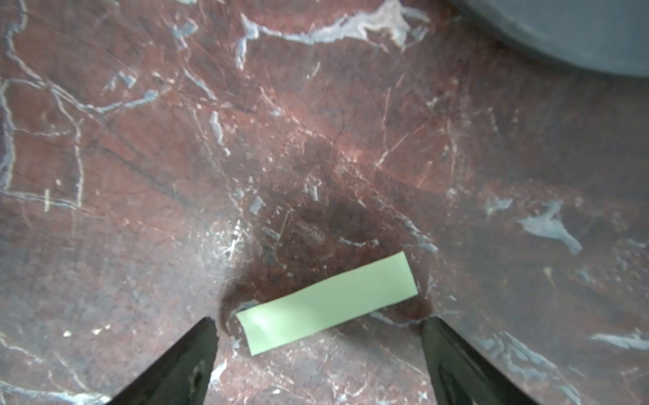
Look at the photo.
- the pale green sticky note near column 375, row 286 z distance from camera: 94 mm
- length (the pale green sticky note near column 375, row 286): 77 mm
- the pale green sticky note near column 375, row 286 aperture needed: 20 mm
